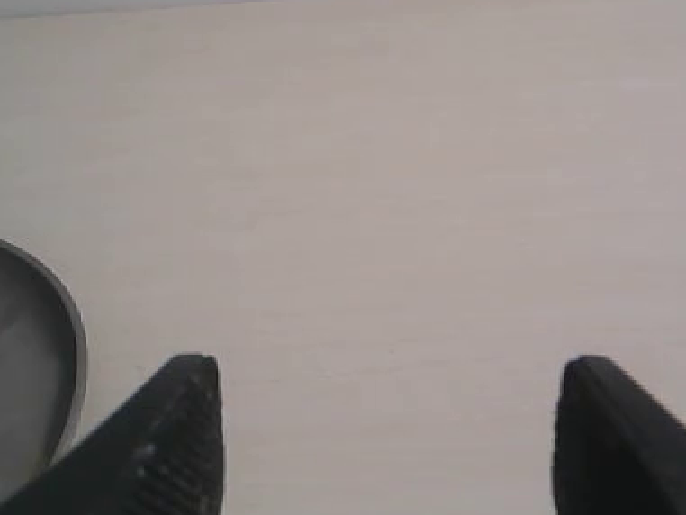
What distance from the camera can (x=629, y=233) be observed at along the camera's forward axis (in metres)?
0.421

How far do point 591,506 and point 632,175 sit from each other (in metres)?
0.379

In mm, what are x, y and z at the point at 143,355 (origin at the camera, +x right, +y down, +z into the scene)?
(-85, 41, 389)

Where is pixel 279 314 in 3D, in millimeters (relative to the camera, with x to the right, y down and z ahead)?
(-28, 25, 401)

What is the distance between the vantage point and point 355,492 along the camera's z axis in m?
0.327

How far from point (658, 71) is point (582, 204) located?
0.152m

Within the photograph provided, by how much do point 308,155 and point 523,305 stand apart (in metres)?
0.163

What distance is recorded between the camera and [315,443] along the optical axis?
13.55 inches

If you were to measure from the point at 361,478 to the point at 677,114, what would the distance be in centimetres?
29.6

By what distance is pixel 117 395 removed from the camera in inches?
14.64

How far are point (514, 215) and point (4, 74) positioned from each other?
36.5 cm

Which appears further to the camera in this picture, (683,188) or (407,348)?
(683,188)

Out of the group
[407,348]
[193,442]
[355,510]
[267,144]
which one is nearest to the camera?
[193,442]

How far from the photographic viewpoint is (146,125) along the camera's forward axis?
0.535m

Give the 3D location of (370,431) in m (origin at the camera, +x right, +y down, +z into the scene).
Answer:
(0.011, 0.066, 0.347)

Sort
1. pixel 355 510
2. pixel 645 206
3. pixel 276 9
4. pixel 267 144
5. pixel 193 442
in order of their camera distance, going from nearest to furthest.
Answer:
pixel 193 442, pixel 355 510, pixel 645 206, pixel 267 144, pixel 276 9

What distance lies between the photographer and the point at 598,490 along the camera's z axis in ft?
0.334

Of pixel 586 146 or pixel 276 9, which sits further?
pixel 276 9

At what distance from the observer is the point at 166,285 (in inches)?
16.62

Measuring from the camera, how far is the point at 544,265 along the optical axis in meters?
0.408

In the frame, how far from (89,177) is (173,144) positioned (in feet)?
0.166

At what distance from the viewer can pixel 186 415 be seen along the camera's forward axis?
4.03 inches

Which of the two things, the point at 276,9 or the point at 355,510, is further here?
the point at 276,9
